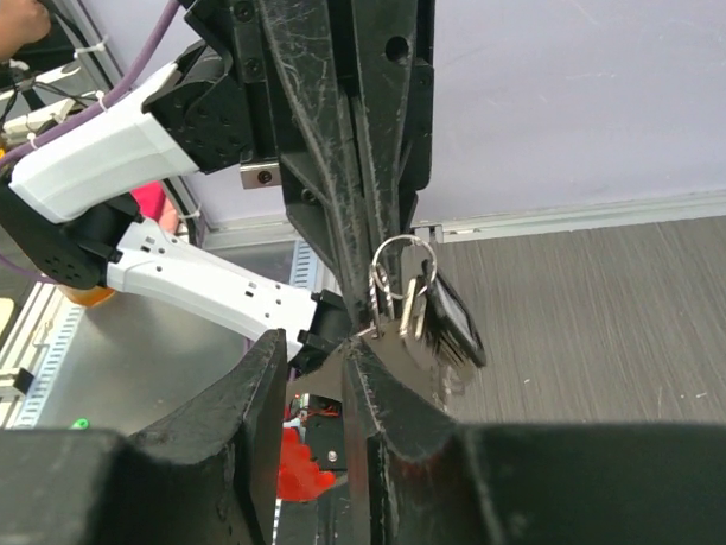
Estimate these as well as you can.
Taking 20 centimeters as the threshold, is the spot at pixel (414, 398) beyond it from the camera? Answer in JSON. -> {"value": false}
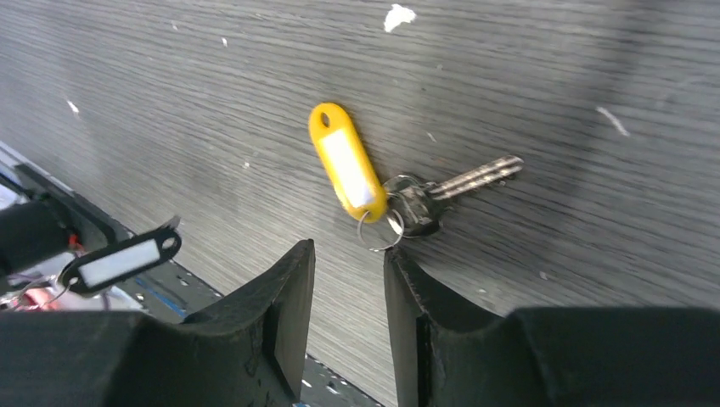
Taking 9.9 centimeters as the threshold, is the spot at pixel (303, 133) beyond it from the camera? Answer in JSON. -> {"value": true}
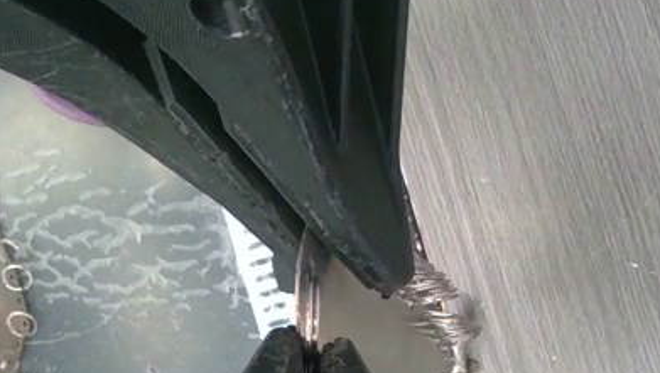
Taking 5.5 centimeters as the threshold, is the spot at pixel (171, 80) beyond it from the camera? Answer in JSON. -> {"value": true}
